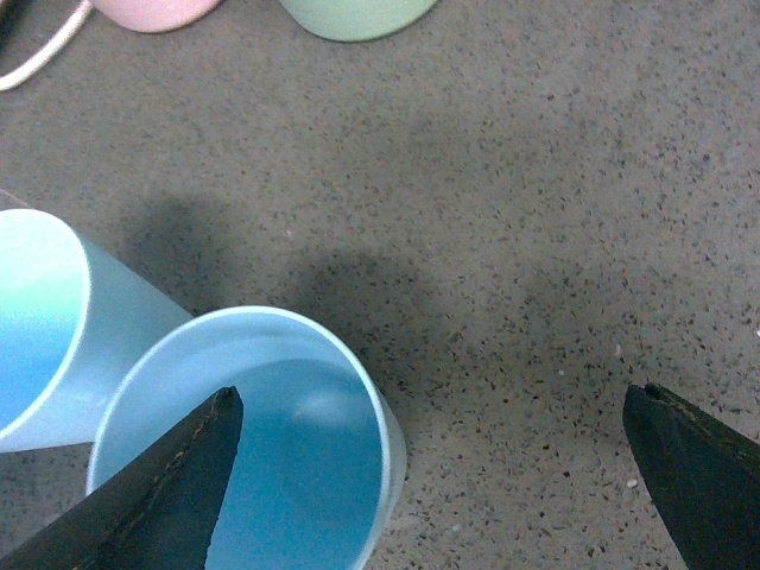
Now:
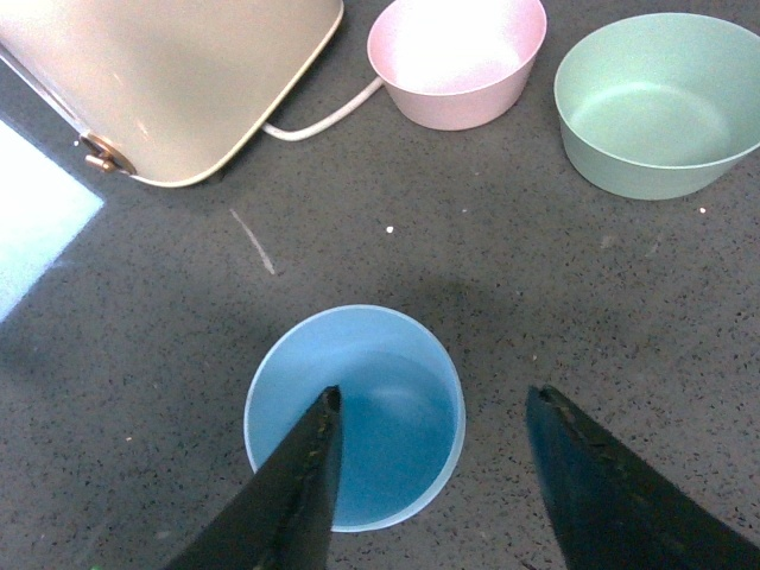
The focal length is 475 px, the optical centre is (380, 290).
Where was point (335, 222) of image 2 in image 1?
[69, 161]
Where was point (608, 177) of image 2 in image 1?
[320, 17]
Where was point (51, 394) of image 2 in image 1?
out of view
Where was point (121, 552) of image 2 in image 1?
out of view
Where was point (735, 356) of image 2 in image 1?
[485, 164]
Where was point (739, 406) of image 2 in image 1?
[495, 212]
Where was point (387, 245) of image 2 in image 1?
[127, 167]
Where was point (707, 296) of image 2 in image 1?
[449, 113]
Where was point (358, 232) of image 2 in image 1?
[94, 164]
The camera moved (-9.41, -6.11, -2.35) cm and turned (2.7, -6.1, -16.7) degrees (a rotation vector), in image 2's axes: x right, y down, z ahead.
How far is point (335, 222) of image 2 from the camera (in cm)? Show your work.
In image 1: (69, 161)
Lens distortion: small
With the camera's turn undone = (69, 161) rotated by (-2.7, 6.1, 16.7) degrees = (182, 120)
Disparity in x = 182 - 335 = -153 px
Pixels from centre = 182 - 380 = -198 px
Depth = (focal length × move right - pixels from centre × move ahead) / disparity = (475 × (-9.41) - (-198) × (-2.35)) / (-153) = (-4469.75 - 465.3) / (-153) = -4935.05 / (-153) = 32.3 cm
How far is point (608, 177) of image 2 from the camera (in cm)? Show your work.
In image 1: (320, 17)
Lens distortion: small
With the camera's turn undone = (320, 17) rotated by (-2.7, 6.1, 16.7) degrees = (447, 47)
Disparity in x = 447 - 608 = -161 px
Pixels from centre = 447 - 380 = 67 px
Depth = (focal length × move right - pixels from centre × move ahead) / disparity = (475 × (-9.41) - 67 × (-2.35)) / (-161) = (-4469.75 - (-157.45)) / (-161) = -4312.3 / (-161) = 26.8 cm
